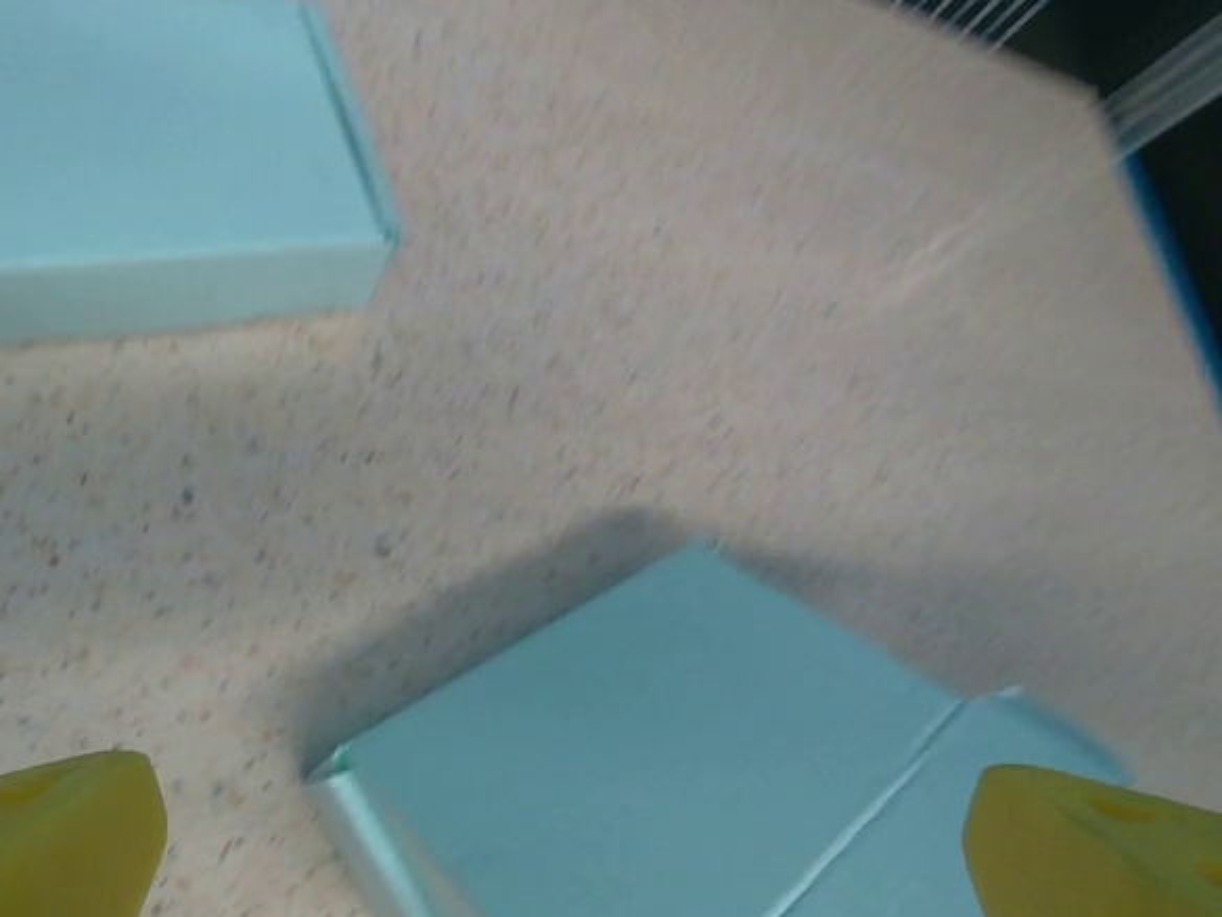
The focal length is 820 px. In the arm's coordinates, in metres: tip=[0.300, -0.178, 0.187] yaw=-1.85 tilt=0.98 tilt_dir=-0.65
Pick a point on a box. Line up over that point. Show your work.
Box: at (122, 166)
Spot straight below the gripper: (285, 832)
Error right in the picture ~ -0.080 m
Error up in the picture ~ 0.180 m
Picture right, in the arm's axes = (cos(yaw), sin(yaw)) = (cos(-1.85), sin(-1.85)) = (-0.276, -0.961)
Picture up, in the arm's axes = (-sin(yaw), cos(yaw)) = (0.961, -0.276)
Move = error right * picture right + error up * picture up = -0.080 * (-0.276, -0.961) + 0.180 * (0.961, -0.276) = (0.195, 0.027) m
Target = tip + move = (0.300, -0.178) + (0.195, 0.027) = (0.495, -0.151) m
Length of the move = sqrt(0.195**2 + 0.027**2) = 0.197 m
Lined up before moving (within 0.02 m)? 0.197 >= 0.02, so no
